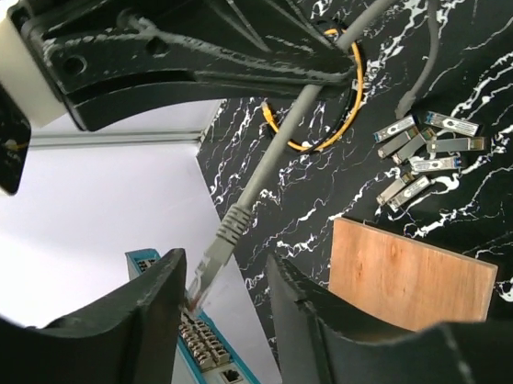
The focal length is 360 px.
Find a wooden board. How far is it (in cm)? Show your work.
Pixel: (416, 285)
Edges: (331, 259), (487, 308)
Apparent span = √((487 − 331)² + (308 − 259)²) = 164 px
Actual span ≈ 22.0 cm
Distance from the camera = focal length × actual span / apparent span = 360 × 22.0 / 164 = 48.3 cm
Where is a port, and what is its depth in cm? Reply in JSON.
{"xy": [232, 377], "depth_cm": 27.5}
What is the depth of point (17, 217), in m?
0.708
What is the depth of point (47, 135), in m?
0.797
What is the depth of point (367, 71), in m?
0.478
